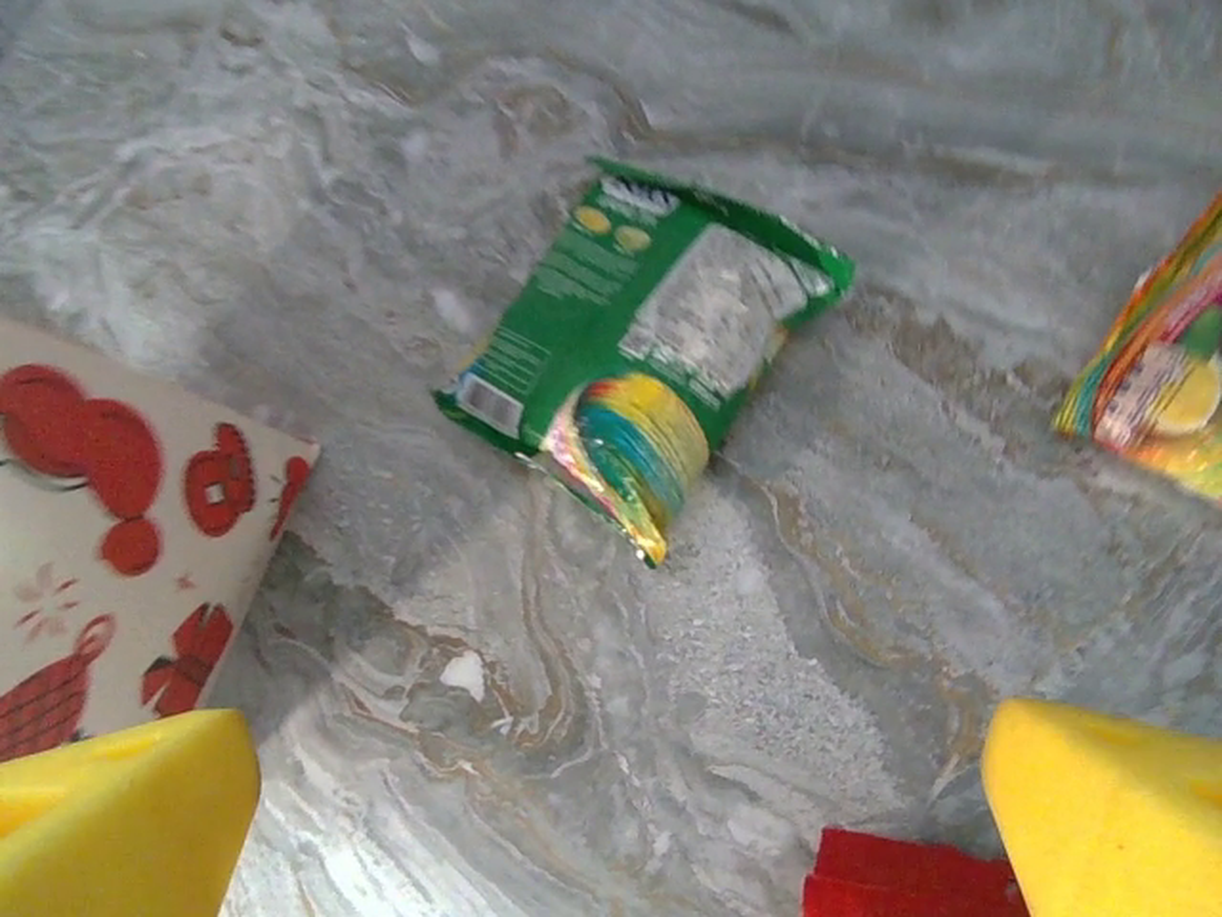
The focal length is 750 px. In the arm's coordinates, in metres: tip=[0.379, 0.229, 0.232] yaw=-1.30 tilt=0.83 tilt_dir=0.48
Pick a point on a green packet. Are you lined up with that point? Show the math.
Green packet: pixel (631, 352)
Going straight down, the gripper lands at: (747, 741)
Offset right in the image ≈ -0.031 m
Offset up in the image ≈ 0.147 m
Image right, in the arm's axes = (cos(yaw), sin(yaw)) = (cos(-1.30), sin(-1.30)) = (0.267, -0.964)
Image up, in the arm's axes = (-sin(yaw), cos(yaw)) = (0.964, 0.267)
Move = offset right × image right + offset up × image up = -0.031 × (0.267, -0.964) + 0.147 × (0.964, 0.267) = (0.133, 0.069) m
New position = tip + move = (0.379, 0.229) + (0.133, 0.069) = (0.512, 0.298) m
Length of the move = √(0.133² + 0.069²) = 0.150 m
Lined up (within 0.02 m)? 0.150 ≥ 0.02, so no
